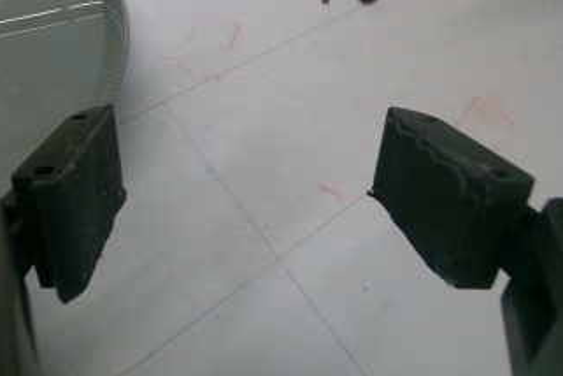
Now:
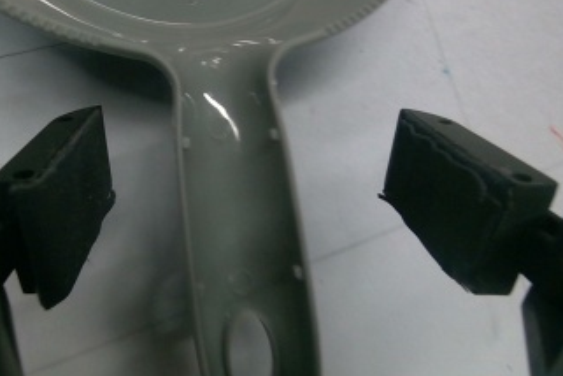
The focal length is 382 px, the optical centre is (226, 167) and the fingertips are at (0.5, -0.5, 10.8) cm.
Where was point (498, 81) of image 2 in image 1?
[260, 163]
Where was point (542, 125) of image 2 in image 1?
[311, 186]
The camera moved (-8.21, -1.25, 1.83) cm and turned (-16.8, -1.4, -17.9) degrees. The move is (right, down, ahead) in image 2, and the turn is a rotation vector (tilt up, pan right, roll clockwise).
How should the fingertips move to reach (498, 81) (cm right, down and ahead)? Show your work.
Match in image 1: (260, 163)
Lens distortion: small
Corrected for the turn = (260, 163) rotated by (16.8, 1.4, 17.9) degrees = (289, 62)
Disparity in x = 289 - 498 = -209 px
Pixels from centre = 289 - 226 = 63 px
Depth = (focal length * move right - pixels from centre * move ahead) / disparity = (382 * (-8.21) - 63 * 1.83) / (-209) = (-3136.22 - 115.29) / (-209) = -3251.51 / (-209) = 15.6 cm
Right of the camera ~ 11.3 cm
Down from the camera ~ -3.5 cm
From the fingertips = (right, down, depth) - fingertips = (11.3, -3.5, 15.6) - (0.5, -0.5, 10.8) = (10.8, -3.0, 4.8) cm
Would closing now pinch that exact spot? no
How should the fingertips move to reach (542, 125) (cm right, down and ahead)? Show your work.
Match in image 1: (311, 186)
Lens distortion: small
Corrected for the turn = (311, 186) rotated by (16.8, 1.4, 17.9) degrees = (330, 102)
Disparity in x = 330 - 542 = -212 px
Pixels from centre = 330 - 226 = 104 px
Depth = (focal length * move right - pixels from centre * move ahead) / disparity = (382 * (-8.21) - 104 * 1.83) / (-212) = (-3136.22 - 190.32) / (-212) = -3326.54 / (-212) = 15.7 cm
Right of the camera ~ 13.2 cm
Down from the camera ~ -1.7 cm
From the fingertips = (right, down, depth) - fingertips = (13.2, -1.7, 15.7) - (0.5, -0.5, 10.8) = (12.7, -1.2, 4.9) cm
Would closing now pinch that exact spot? no
